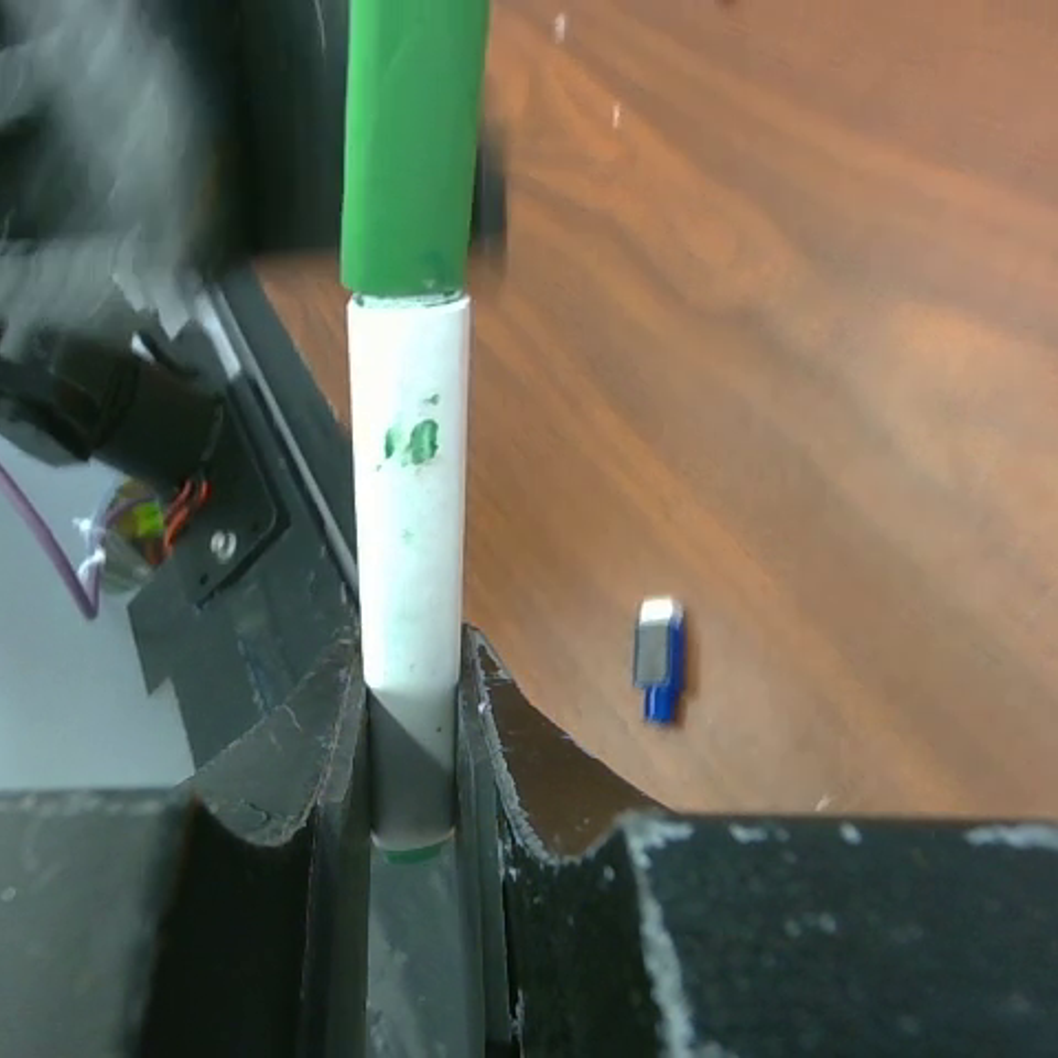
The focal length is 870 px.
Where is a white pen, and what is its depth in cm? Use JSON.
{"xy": [411, 497], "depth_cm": 10.2}
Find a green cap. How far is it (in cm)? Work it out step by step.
Pixel: (411, 144)
Edges: (347, 143), (477, 151)
Span in the image = √((477 − 347)² + (151 − 143)²) = 130 px
Physical span ≈ 1.2 cm
Depth = focal length × physical span / span in the image = 870 × 1.2 / 130 = 8.0 cm
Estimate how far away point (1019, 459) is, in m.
0.245
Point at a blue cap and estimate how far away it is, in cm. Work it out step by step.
Pixel: (655, 660)
Edges: (660, 598), (660, 724)
Span in the image = 724 − 598 = 126 px
Physical span ≈ 4.1 cm
Depth = focal length × physical span / span in the image = 870 × 4.1 / 126 = 28.3 cm
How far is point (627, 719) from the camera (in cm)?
29.0
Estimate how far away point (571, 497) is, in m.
0.336
